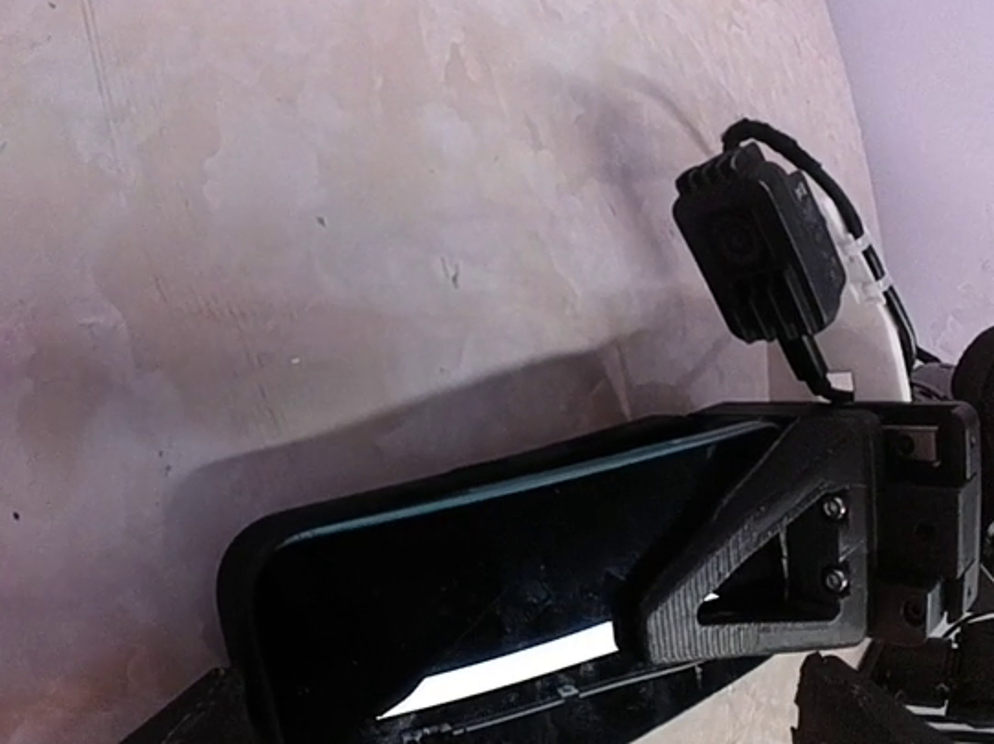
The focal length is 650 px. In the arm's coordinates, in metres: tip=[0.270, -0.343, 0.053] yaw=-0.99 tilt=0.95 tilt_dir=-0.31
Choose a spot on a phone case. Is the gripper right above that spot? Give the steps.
Phone case: at (244, 578)
Going straight down, the gripper lands at: (426, 671)
Gap right in the picture ≈ -0.030 m
Gap up in the picture ≈ 0.020 m
Picture right, in the arm's axes = (cos(yaw), sin(yaw)) = (cos(-0.99), sin(-0.99)) = (0.549, -0.836)
Picture up, in the arm's axes = (-sin(yaw), cos(yaw)) = (0.836, 0.549)
Move = gap right * picture right + gap up * picture up = -0.030 * (0.549, -0.836) + 0.020 * (0.836, 0.549) = (0.000, 0.036) m
Goal = tip + move = (0.270, -0.343) + (0.000, 0.036) = (0.270, -0.307) m
Distance to move = sqrt(0.000^2 + 0.036^2) = 0.036 m
Lined up (within 0.02 m)? 0.036 >= 0.02, so no
